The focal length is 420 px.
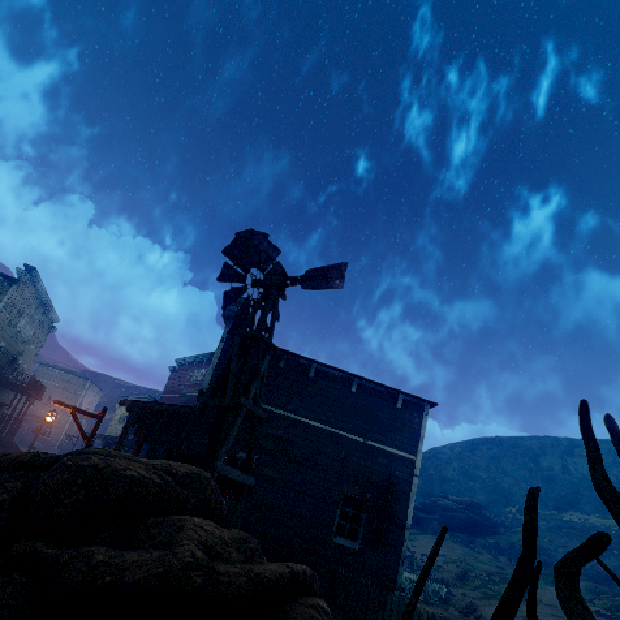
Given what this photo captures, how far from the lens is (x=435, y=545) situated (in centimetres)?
184

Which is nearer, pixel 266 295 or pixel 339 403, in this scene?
pixel 266 295

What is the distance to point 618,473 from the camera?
6004 centimetres

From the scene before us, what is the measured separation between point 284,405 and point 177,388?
27333mm

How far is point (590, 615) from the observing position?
82 cm

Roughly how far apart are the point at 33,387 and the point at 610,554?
54080 mm

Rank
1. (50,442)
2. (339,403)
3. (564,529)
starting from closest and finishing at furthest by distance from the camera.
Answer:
(339,403)
(564,529)
(50,442)

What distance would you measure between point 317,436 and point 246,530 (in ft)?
12.2

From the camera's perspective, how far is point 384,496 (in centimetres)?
1406

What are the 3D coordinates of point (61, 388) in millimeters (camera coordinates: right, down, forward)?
(-36256, 11483, 57628)

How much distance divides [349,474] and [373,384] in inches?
131

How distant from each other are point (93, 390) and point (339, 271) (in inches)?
2495

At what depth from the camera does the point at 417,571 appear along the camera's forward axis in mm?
34149

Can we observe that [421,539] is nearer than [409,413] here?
No

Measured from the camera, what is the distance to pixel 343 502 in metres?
13.8

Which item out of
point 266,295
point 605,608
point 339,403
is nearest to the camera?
point 266,295

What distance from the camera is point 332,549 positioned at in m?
13.0

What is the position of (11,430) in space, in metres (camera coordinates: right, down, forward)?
(-24.56, 9.88, 31.97)

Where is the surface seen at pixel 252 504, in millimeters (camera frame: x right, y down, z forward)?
(-1875, 6202, 12928)

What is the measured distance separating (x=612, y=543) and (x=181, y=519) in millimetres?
53807

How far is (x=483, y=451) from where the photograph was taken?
228ft

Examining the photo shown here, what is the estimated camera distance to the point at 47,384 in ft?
188

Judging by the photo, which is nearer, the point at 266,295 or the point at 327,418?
the point at 266,295
